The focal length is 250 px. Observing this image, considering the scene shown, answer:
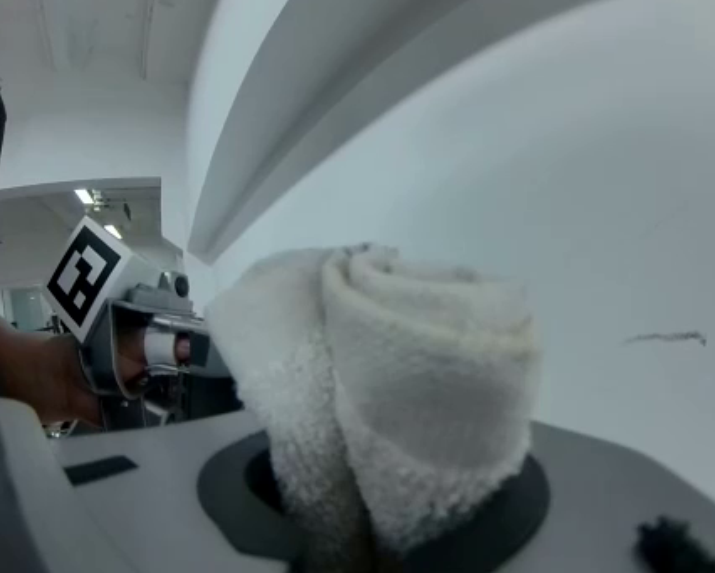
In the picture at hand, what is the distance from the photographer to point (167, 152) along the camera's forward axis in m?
1.718

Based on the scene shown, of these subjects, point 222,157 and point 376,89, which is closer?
point 376,89

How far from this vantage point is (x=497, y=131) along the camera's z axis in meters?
0.230

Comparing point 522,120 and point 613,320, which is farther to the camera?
point 522,120

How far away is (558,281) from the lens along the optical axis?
211 mm

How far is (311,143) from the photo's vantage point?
20.38 inches

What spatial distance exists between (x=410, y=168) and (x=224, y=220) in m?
1.241

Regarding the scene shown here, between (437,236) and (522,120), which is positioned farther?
(437,236)

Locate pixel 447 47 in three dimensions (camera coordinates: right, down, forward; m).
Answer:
(0.116, -0.322, 0.245)

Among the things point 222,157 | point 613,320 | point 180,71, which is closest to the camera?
point 613,320

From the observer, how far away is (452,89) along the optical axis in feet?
0.846

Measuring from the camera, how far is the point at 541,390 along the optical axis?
23.4 cm

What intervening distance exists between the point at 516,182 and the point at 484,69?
0.494ft

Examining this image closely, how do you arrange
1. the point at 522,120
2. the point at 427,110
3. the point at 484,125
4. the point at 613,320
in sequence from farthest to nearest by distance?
the point at 427,110, the point at 484,125, the point at 522,120, the point at 613,320

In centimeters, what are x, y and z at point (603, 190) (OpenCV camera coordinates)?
(22.7, -8.7, 16.2)

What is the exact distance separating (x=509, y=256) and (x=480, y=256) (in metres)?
0.035

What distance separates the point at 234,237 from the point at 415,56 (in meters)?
1.088

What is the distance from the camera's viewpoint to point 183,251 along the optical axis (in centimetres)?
177.2

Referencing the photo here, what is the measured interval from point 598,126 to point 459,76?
0.183 meters

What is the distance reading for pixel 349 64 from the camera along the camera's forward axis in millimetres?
381

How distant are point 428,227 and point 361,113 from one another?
0.249 meters

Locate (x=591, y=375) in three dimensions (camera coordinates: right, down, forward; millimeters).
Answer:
(235, 96, 190)

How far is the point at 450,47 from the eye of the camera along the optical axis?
0.242m
